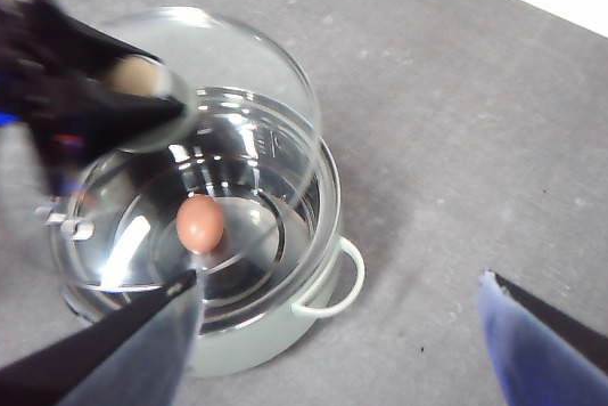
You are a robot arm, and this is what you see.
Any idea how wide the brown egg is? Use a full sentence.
The physical width of the brown egg comes out to 1.6 inches.
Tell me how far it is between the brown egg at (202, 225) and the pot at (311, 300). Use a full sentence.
The estimated distance from the pot to the brown egg is 4.9 inches.
